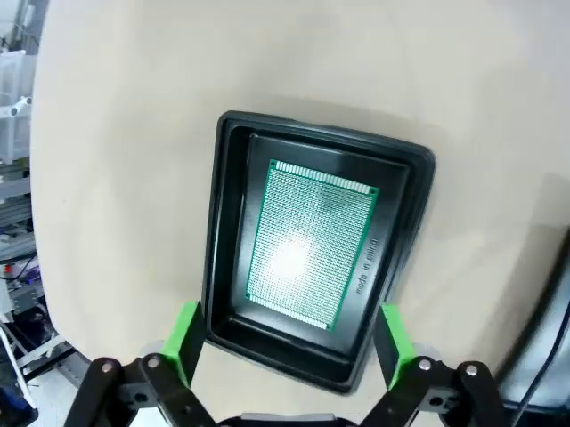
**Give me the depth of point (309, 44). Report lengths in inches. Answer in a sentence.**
Along the camera's viewing axis, point (309, 44) is 7.7 inches out.

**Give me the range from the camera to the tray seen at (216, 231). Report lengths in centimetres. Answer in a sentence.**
From the lens, the tray seen at (216, 231) is about 22.8 centimetres away.

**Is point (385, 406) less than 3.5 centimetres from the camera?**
No

